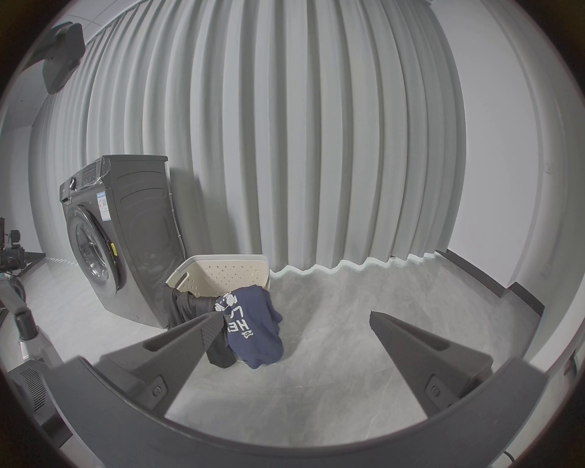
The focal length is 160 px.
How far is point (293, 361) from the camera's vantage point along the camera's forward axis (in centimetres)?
53.2

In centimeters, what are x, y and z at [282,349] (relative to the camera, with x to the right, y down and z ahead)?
(-3.8, 42.7, 50.4)

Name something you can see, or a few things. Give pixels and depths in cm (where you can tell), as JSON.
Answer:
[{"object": "navy shirt", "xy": [253, 326], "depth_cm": 42.5}, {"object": "dark skirting board", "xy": [488, 273]}]

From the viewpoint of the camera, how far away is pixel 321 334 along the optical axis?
0.65 m

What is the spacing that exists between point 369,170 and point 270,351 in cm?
106.7

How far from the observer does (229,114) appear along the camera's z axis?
2.438ft

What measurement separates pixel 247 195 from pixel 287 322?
0.73m

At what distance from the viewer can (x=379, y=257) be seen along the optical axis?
115.4 centimetres

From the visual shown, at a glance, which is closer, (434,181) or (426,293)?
(426,293)

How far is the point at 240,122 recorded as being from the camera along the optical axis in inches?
28.91

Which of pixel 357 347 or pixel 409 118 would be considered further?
pixel 409 118

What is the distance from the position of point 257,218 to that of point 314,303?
0.62 metres

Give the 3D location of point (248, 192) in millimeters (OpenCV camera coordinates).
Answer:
(-262, -244, 901)

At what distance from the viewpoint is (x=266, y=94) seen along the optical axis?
692mm

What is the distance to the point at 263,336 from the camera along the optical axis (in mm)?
443

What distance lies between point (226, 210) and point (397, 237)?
4.180 feet

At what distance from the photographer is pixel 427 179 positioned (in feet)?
3.12

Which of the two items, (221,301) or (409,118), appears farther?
(409,118)
